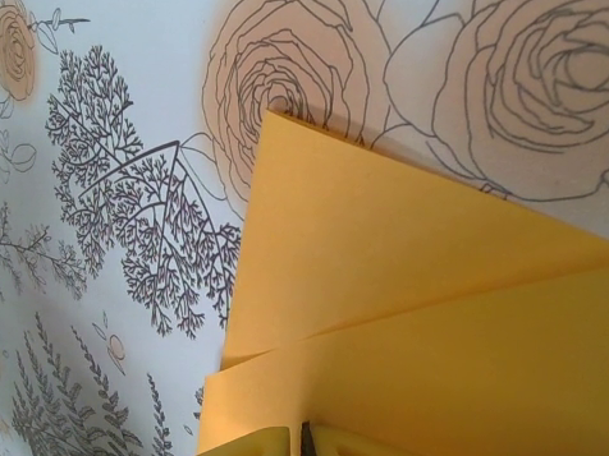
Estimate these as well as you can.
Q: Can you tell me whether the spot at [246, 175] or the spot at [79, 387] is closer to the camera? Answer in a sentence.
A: The spot at [246, 175] is nearer the lens.
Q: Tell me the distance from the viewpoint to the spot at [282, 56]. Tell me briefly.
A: About 8.1 cm from the camera.
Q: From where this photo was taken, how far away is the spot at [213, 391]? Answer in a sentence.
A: It's about 10.8 cm away.
